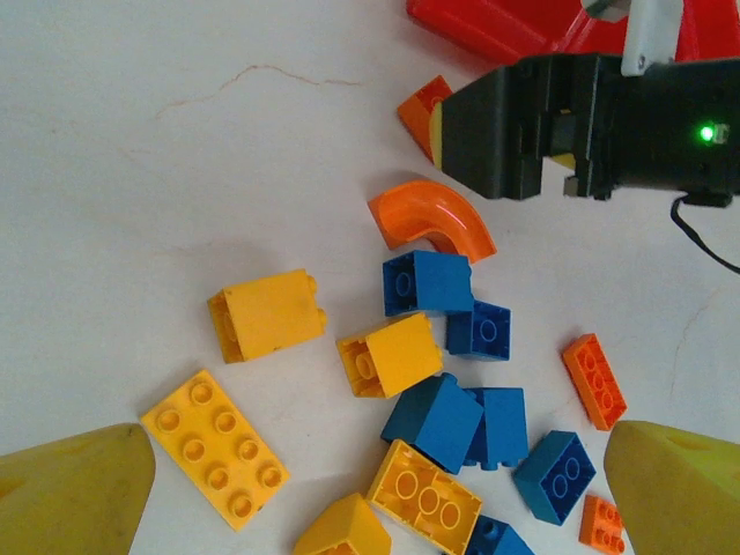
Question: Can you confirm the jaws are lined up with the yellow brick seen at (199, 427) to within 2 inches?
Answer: no

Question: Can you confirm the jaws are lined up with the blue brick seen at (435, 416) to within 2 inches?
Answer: no

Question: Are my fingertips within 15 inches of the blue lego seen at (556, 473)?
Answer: yes

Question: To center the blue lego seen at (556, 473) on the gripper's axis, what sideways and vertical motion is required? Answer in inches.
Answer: 4.5 inches to the right, 6.3 inches down

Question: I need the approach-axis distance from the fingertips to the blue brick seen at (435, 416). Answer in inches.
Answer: ~4.1 inches

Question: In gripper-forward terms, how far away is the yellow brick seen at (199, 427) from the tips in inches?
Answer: ~2.9 inches

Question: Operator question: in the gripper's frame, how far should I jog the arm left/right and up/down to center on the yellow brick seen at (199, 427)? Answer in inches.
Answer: 2.9 inches to the left, 2.6 inches down

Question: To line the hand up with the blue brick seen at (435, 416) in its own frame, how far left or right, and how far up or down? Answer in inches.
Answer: 1.2 inches to the right, 3.5 inches down

